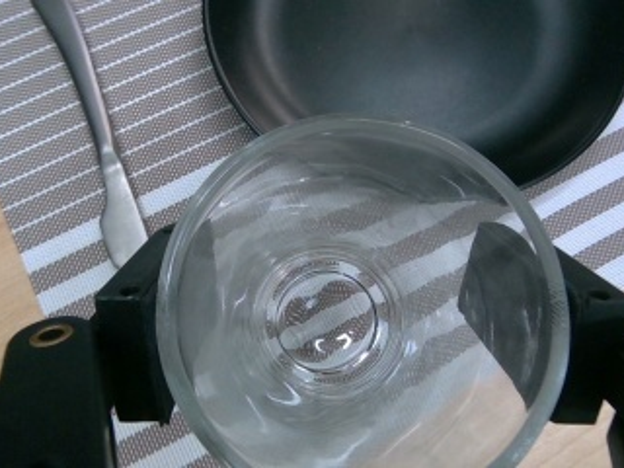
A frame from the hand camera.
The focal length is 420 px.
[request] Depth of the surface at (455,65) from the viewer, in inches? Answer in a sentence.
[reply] The camera sees the surface at (455,65) at a depth of 9 inches.
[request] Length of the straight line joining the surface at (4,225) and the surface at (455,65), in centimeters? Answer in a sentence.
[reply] The distance of the surface at (4,225) from the surface at (455,65) is about 24 centimeters.
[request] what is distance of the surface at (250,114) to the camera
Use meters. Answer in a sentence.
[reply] From the viewpoint of this photo, the surface at (250,114) is 0.20 meters away.
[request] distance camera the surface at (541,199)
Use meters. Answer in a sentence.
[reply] The distance between the lens and the surface at (541,199) is 0.22 meters.
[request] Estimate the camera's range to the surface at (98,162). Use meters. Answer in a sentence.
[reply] Looking through the camera, the surface at (98,162) is about 0.21 meters away.
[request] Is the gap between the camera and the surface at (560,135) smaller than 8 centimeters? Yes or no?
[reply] no
